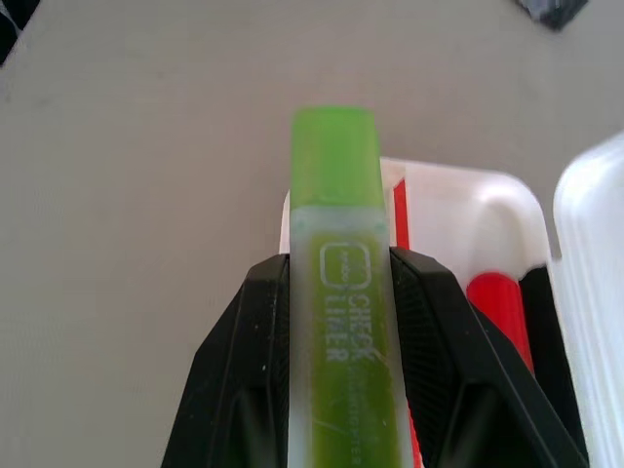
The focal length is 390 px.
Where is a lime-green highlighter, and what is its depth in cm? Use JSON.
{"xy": [347, 418], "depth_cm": 7.4}
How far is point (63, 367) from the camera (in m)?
0.131
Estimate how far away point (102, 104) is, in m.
0.170
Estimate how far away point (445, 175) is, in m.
0.161
